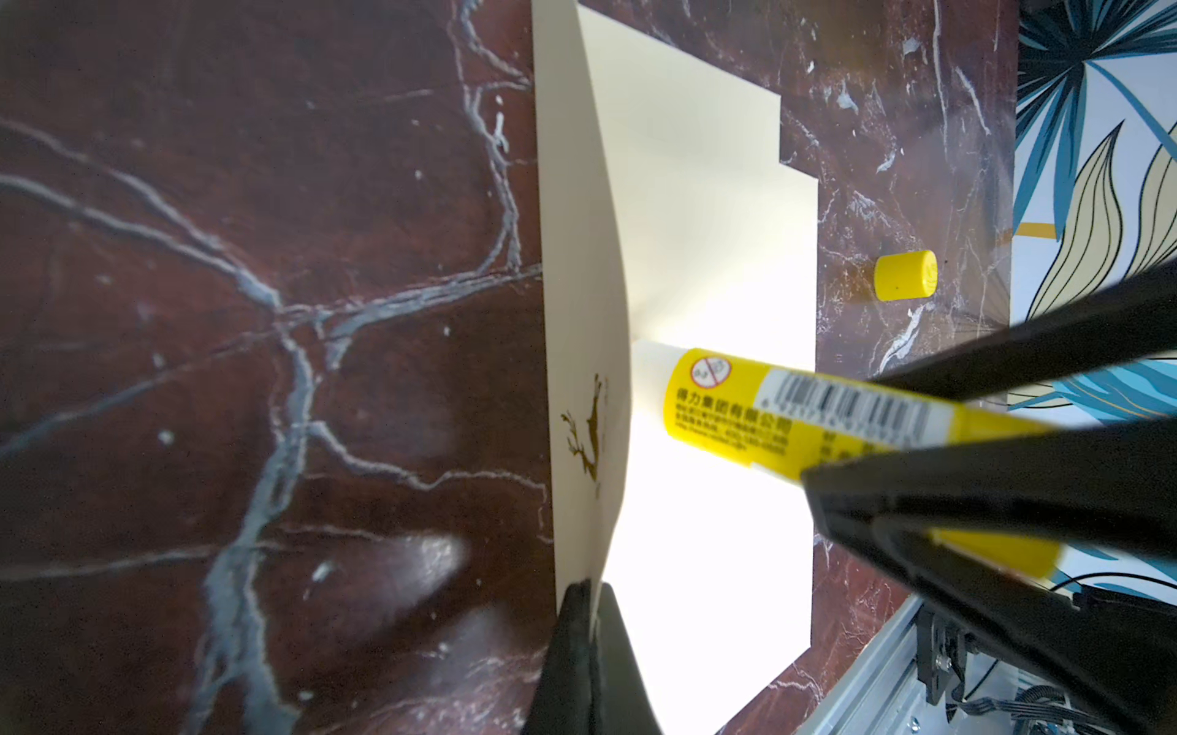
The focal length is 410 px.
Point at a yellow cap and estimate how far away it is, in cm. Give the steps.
Location: (905, 274)
Edge pixels: (903, 254), (908, 298)
Size in the image = sqrt((908 - 903)**2 + (298 - 254)**2) = 44 px
True size ~ 2.4 cm
Distance from the camera = focal length * true size / size in the image = 410 * 2.4 / 44 = 22.4 cm
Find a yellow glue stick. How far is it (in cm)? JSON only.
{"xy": [782, 419], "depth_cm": 8.8}
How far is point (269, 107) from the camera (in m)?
0.077
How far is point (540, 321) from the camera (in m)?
0.113
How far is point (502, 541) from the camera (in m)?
0.108
